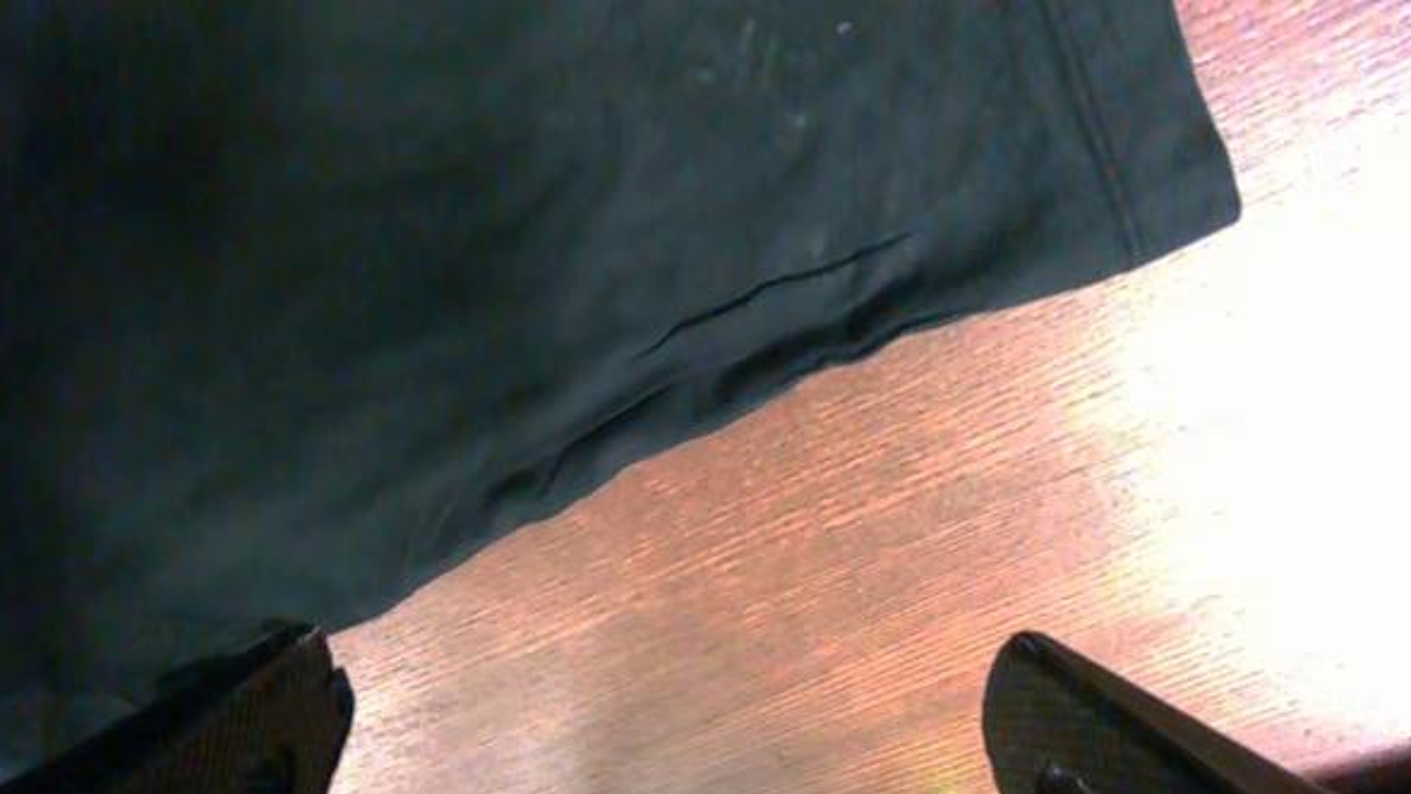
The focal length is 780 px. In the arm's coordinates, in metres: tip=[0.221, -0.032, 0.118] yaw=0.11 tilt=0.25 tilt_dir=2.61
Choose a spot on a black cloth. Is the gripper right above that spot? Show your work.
Black cloth: at (363, 260)
Going straight down, the gripper lands at: (758, 425)
Gap right in the picture ≈ -0.117 m
Gap up in the picture ≈ 0.044 m
Picture right, in the arm's axes = (cos(yaw), sin(yaw)) = (cos(0.11), sin(0.11)) = (0.994, 0.110)
Picture up, in the arm's axes = (-sin(yaw), cos(yaw)) = (-0.110, 0.994)
Move = gap right · picture right + gap up · picture up = -0.117 · (0.994, 0.110) + 0.044 · (-0.110, 0.994) = (-0.121, 0.031) m
Goal = tip + move = (0.221, -0.032) + (-0.121, 0.031) = (0.100, -0.001) m
Length of the move = √((-0.121)² + 0.031²) = 0.125 m
Lined up (within 0.02 m)? 0.125 ≥ 0.02, so no
